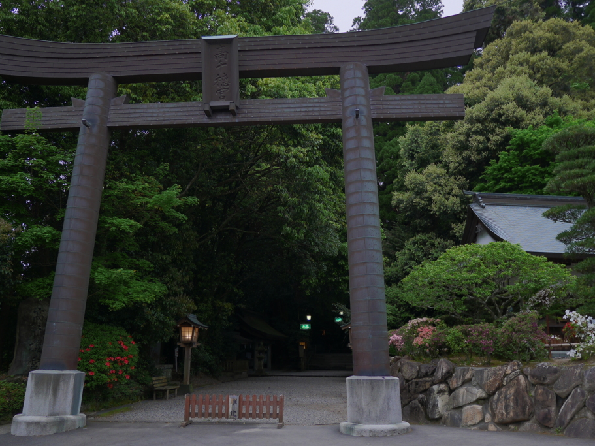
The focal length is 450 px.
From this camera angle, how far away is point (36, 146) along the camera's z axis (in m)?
10.2

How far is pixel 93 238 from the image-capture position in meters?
9.55

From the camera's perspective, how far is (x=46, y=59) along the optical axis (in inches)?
413

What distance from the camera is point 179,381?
721 inches

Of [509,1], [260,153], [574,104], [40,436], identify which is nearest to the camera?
[40,436]

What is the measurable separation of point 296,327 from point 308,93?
2210 centimetres

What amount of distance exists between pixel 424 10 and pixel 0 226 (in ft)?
151

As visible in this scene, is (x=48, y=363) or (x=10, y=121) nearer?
(x=48, y=363)

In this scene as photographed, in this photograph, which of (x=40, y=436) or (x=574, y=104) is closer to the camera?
(x=40, y=436)

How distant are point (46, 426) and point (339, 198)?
13313 millimetres

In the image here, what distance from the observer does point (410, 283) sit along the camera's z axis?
12.6 m

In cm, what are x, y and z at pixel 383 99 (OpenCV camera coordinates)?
(185, -266, 966)

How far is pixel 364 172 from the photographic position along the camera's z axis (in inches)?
358

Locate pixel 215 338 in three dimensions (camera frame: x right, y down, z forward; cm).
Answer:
(-403, 572, 2240)

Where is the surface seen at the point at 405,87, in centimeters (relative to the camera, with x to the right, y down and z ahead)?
(881, -1110, 3650)

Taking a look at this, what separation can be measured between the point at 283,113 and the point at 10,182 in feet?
19.9

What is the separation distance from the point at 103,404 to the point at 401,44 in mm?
11369

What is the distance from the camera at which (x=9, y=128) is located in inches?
408

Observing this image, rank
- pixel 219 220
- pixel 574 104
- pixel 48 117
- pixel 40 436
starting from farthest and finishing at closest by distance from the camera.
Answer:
pixel 574 104
pixel 219 220
pixel 48 117
pixel 40 436

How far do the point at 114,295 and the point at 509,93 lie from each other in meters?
24.7

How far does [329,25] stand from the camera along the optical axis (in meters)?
44.3

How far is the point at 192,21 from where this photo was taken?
14.4 metres

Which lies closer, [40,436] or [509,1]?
[40,436]
